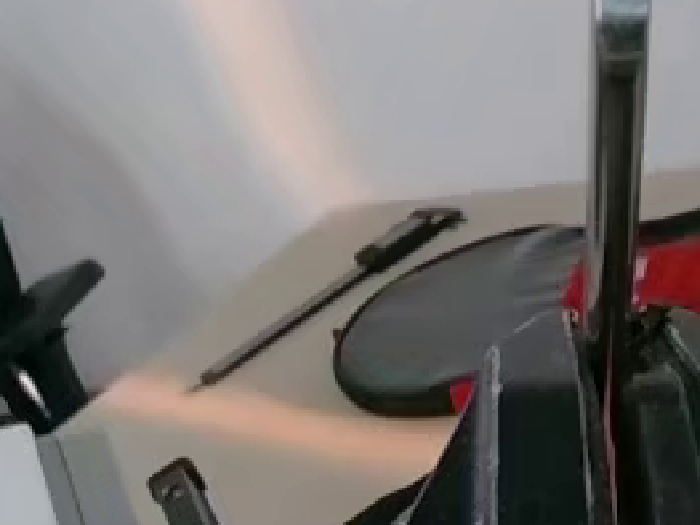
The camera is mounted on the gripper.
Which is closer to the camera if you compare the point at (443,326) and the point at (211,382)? point at (443,326)
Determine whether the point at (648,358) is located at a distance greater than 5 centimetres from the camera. Yes
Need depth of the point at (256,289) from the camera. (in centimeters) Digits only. 88.3
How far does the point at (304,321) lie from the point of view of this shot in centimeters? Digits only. 78.0
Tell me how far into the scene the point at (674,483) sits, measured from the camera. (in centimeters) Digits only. 6.5
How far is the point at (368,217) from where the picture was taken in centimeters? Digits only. 91.2
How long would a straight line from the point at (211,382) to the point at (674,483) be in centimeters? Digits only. 70.5
